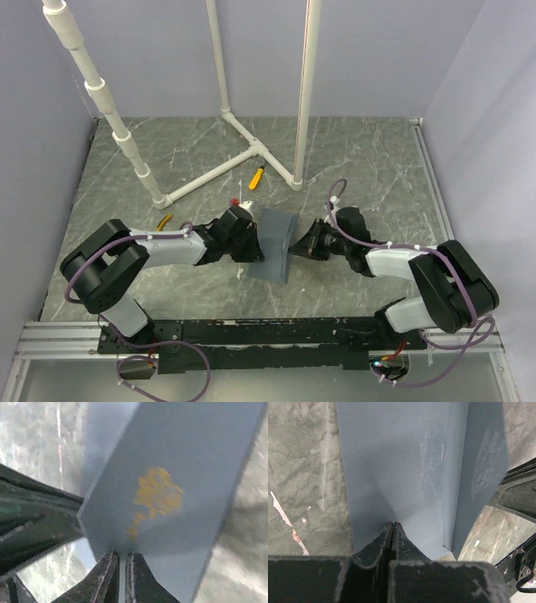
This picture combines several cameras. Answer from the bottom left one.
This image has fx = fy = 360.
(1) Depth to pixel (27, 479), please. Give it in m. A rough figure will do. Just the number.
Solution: 0.21
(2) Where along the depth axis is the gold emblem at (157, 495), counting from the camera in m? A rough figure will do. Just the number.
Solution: 0.14
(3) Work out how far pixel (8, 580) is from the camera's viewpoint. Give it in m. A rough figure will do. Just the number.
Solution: 0.44
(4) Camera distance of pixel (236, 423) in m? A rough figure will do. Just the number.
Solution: 0.12
